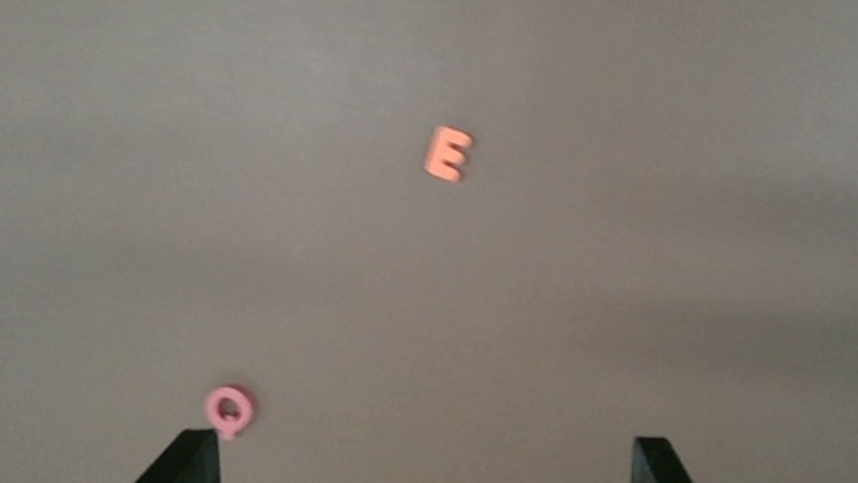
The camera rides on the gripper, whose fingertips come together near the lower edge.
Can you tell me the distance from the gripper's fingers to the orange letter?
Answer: 11.8 inches
